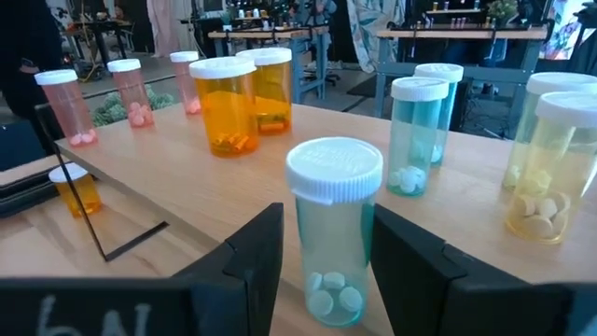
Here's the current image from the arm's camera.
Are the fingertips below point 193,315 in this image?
No.
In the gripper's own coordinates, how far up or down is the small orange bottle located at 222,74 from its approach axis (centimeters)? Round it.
Move the gripper 4 cm up.
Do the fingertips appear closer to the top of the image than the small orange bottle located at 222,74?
No.
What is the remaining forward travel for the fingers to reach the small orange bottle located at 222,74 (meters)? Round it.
It's 0.12 m.
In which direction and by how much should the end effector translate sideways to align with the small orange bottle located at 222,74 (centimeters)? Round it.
Looks like 6 cm left.
